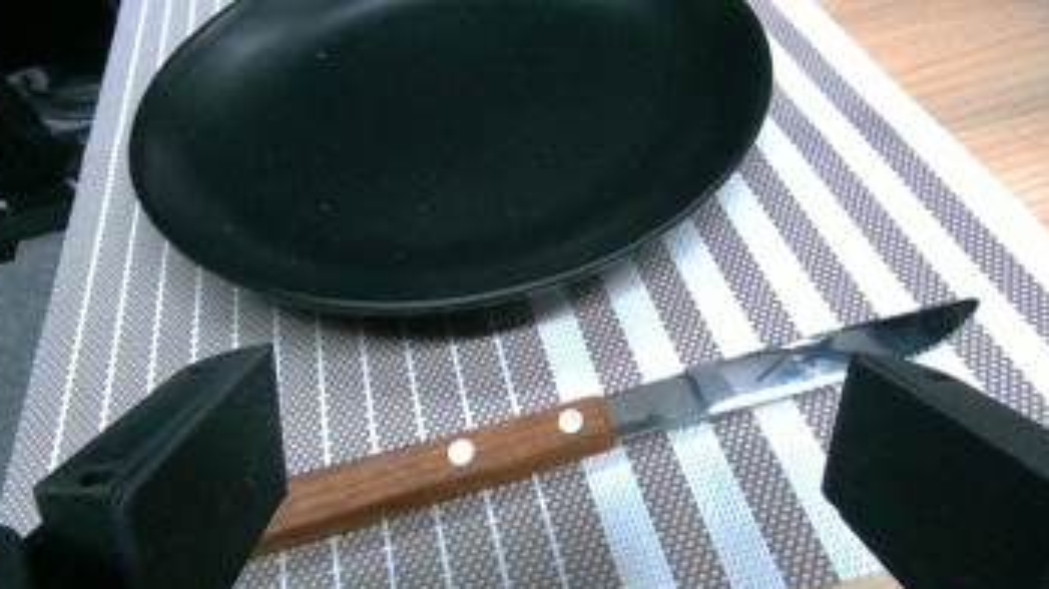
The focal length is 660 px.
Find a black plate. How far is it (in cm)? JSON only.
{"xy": [410, 157], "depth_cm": 23.4}
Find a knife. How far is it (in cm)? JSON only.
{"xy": [347, 494], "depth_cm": 15.2}
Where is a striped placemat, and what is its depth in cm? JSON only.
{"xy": [861, 226], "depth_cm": 19.6}
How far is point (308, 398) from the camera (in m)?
0.183
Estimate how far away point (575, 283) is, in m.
0.195
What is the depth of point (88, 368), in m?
0.198
